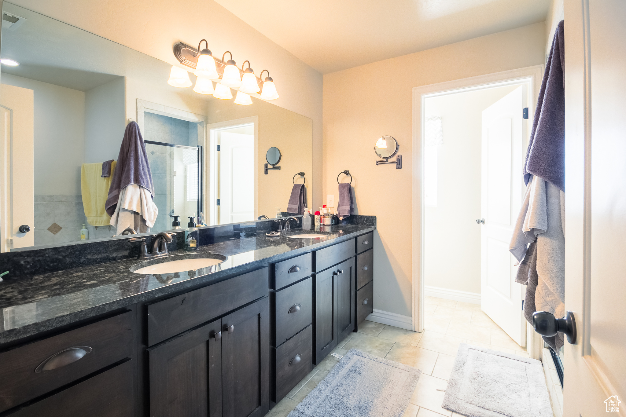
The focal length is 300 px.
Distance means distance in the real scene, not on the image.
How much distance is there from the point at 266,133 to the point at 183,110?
2.57ft

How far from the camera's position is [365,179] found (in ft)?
9.41

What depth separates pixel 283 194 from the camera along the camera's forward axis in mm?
2662

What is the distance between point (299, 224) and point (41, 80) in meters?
2.00

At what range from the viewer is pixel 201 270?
3.94 ft

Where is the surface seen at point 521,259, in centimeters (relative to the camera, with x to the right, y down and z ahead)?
(100, 24, 141)

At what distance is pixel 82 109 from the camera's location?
1.31m

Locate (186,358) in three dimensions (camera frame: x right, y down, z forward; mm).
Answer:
(-476, 565, 1113)

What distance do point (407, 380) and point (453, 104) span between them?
2830 mm

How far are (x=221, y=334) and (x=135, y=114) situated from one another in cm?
117

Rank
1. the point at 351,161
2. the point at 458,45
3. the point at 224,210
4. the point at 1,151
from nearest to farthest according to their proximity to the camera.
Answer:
the point at 1,151, the point at 224,210, the point at 458,45, the point at 351,161

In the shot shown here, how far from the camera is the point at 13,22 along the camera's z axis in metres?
1.16

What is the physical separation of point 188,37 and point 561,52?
1.85 meters

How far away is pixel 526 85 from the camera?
7.38ft

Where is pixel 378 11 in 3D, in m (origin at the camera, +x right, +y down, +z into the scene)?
(0.45, -1.35, 2.02)

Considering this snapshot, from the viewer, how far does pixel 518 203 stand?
234 cm

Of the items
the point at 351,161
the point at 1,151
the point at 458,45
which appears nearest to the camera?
the point at 1,151

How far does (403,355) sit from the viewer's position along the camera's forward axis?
2227 mm

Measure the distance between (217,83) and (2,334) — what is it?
169cm

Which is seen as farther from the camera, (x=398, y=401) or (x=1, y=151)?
(x=398, y=401)

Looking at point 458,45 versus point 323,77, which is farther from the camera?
point 323,77

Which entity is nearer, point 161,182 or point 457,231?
point 161,182

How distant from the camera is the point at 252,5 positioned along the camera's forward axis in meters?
1.93
